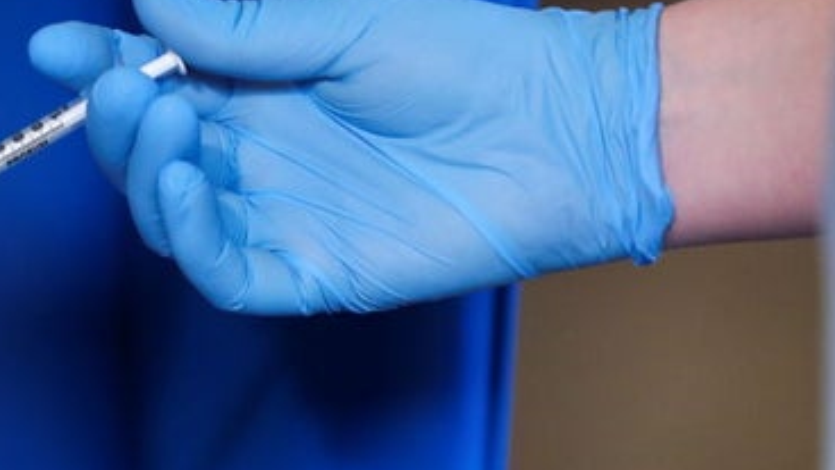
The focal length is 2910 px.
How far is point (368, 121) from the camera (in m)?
0.81
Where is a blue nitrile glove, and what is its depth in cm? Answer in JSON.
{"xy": [375, 139], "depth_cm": 81.2}
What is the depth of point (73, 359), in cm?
97.8
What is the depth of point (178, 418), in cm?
93.2
